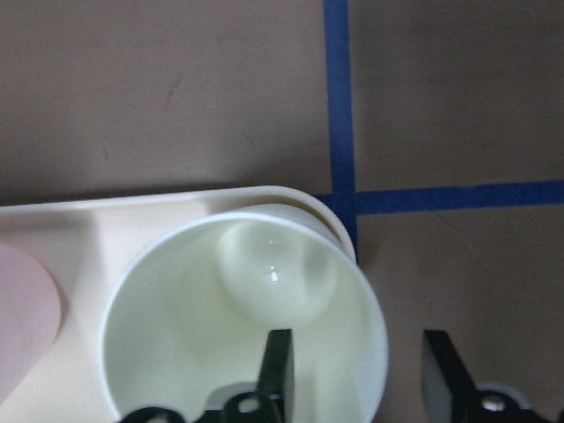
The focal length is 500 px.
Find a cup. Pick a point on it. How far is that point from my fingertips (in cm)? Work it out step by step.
Where the fingertips would meet: at (364, 358), depth ≈ 16.0 cm
Cup: at (236, 275), depth ≈ 21.2 cm
Ahead = object depth − fingertip depth = 21.2 − 16.0 = 5.2 cm
Right of the fingertips ≈ -5.1 cm
Down from the fingertips ≈ -1.7 cm
Straight-line distance = √(ahead² + right² + down²) = √(5.2² + (-5.1)² + (-1.7)²) = 7.5 cm
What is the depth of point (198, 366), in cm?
17.5
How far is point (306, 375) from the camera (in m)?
0.18
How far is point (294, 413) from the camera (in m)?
0.16
